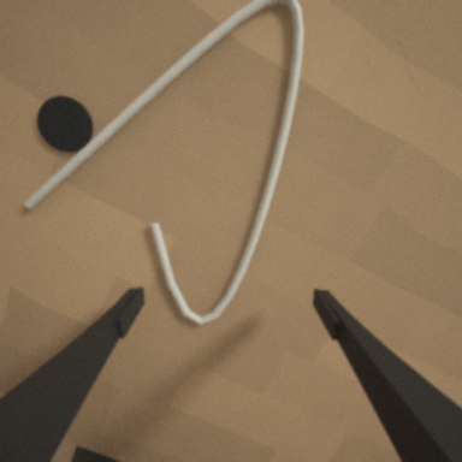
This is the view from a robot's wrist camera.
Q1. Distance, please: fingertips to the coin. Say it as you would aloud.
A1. one hundred nine millimetres

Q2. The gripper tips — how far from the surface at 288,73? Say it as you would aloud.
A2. one hundred six millimetres

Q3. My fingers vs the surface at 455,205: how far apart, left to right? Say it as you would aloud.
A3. right one hundred eighteen millimetres

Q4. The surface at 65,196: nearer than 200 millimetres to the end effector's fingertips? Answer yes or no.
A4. yes

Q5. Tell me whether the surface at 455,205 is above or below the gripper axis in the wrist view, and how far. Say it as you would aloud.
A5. up thirty-nine millimetres

